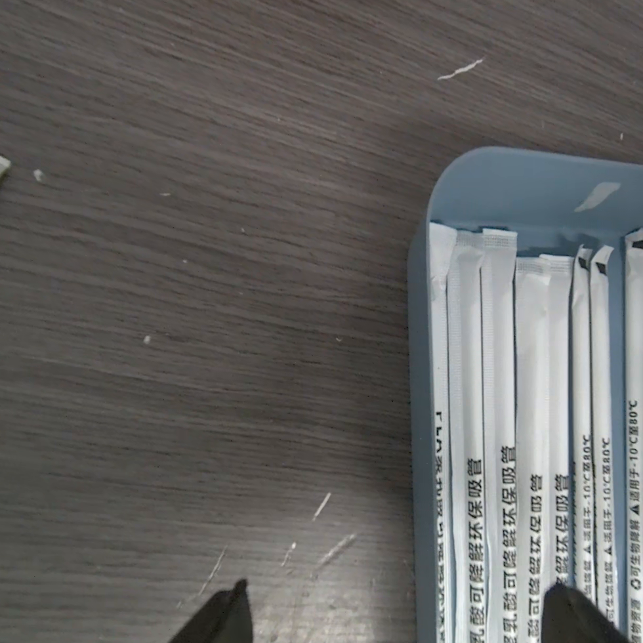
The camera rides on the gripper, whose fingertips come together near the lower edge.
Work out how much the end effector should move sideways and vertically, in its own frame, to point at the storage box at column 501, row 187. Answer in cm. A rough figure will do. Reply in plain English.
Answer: The gripper should go 4 cm right and 7 cm up.
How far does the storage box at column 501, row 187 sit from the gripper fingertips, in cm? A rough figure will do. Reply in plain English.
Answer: Estimated at 14 cm.
